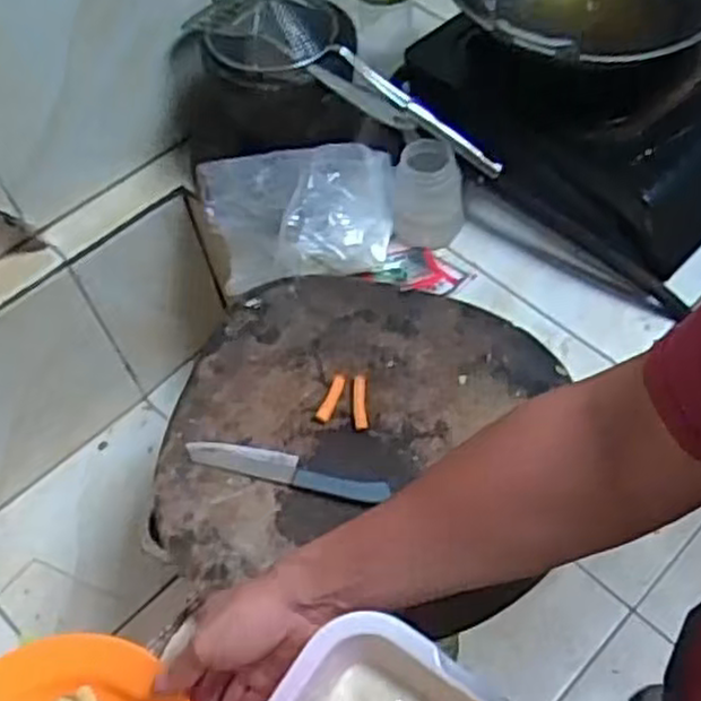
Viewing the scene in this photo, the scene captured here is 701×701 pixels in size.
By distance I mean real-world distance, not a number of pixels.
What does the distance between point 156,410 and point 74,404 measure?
0.107m

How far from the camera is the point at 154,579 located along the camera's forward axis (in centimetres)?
104.8

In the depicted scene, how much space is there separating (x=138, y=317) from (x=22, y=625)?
38.8cm

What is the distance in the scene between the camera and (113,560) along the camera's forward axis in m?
1.057

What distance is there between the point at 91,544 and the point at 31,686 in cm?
42.6

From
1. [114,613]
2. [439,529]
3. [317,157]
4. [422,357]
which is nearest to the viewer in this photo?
[439,529]

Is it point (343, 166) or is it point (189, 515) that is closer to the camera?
point (189, 515)

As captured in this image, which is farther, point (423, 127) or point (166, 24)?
point (166, 24)

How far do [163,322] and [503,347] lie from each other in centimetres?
50.7

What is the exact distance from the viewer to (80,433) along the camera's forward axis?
1095 mm

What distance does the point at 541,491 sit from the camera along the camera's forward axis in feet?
1.476

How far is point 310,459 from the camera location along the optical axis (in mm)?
703

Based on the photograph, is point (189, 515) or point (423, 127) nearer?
point (189, 515)

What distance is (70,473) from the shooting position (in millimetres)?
1089

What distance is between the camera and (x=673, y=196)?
2.572 feet

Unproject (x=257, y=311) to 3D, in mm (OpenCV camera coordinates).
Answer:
(-89, -37, 806)

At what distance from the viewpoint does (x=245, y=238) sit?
35.60 inches

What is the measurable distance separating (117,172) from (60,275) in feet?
0.430

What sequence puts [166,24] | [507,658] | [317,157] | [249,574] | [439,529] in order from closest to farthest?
[439,529]
[249,574]
[317,157]
[166,24]
[507,658]

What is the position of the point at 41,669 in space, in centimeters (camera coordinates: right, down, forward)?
(-23.8, 24.8, 64.9)

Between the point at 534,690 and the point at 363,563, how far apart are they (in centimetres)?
96.7

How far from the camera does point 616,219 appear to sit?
2.691 feet

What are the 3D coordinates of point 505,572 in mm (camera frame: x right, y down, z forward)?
(95, 136, 490)
